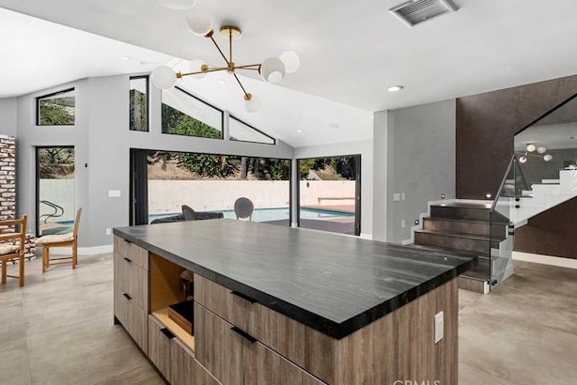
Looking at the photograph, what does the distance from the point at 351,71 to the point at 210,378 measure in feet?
9.70

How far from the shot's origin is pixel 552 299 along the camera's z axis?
334 cm

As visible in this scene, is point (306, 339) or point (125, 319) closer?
point (306, 339)

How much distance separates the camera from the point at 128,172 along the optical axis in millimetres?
6049

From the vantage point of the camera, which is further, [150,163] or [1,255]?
[150,163]

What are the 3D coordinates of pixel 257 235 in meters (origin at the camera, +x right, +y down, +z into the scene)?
(-0.22, 0.31, 2.23)

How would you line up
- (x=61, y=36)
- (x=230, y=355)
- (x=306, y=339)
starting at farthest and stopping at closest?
(x=61, y=36)
(x=230, y=355)
(x=306, y=339)

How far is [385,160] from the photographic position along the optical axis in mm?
4778

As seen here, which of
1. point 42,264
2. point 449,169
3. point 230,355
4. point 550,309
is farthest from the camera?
point 449,169

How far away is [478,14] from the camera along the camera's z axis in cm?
210

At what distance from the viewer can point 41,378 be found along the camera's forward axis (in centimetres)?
202

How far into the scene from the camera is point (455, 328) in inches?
54.0

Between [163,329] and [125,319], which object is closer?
[163,329]

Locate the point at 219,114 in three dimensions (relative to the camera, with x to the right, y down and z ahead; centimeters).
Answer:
(-175, -199, 782)

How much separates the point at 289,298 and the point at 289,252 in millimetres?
672

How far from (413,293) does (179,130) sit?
6843mm

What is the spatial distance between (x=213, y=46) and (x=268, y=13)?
0.79 m

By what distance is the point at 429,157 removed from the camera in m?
5.49

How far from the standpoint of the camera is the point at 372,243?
1867 millimetres

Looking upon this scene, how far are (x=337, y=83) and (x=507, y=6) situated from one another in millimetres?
1791

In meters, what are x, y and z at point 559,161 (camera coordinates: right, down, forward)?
(3.43, -0.40, 3.87)

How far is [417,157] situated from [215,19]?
412 cm

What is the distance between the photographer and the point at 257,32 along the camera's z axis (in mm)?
2420
